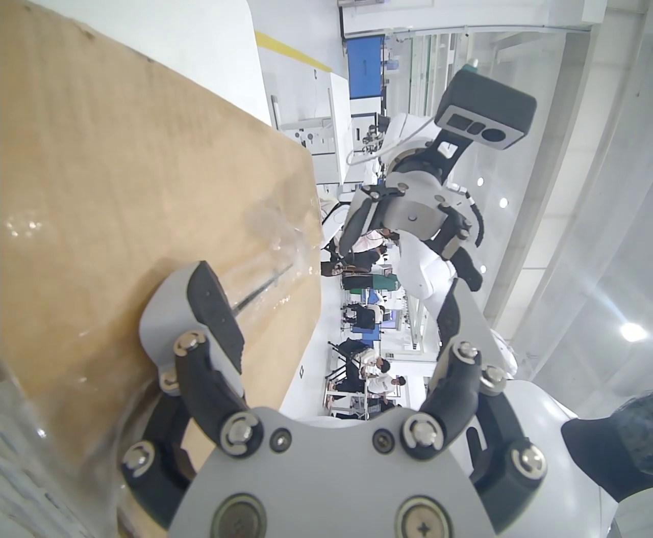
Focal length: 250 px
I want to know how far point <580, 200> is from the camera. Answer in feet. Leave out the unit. 16.1
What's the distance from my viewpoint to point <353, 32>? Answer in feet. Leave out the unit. 19.1
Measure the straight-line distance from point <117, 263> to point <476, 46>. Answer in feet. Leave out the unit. 30.4
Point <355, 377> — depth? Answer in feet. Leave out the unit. 15.9
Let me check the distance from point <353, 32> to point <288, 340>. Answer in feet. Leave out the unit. 27.1
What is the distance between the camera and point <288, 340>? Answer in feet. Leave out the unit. 0.8
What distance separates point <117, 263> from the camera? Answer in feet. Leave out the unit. 0.3
